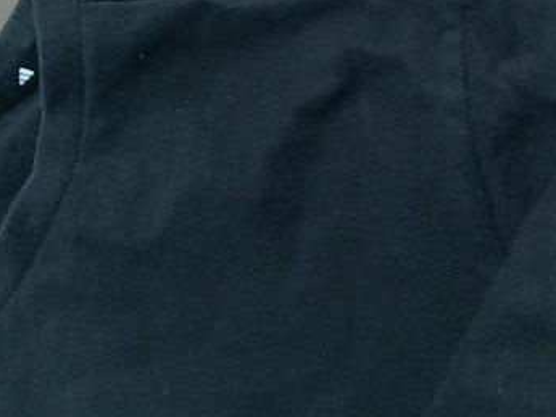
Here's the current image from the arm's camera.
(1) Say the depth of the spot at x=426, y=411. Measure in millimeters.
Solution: It's 218 millimeters away.
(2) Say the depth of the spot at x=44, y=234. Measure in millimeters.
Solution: It's 251 millimeters away.
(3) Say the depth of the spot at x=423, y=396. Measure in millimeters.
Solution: It's 218 millimeters away.
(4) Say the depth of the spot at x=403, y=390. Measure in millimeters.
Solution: It's 220 millimeters away.
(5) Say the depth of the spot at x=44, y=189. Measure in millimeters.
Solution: It's 254 millimeters away.
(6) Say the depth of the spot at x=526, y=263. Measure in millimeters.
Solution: It's 215 millimeters away.
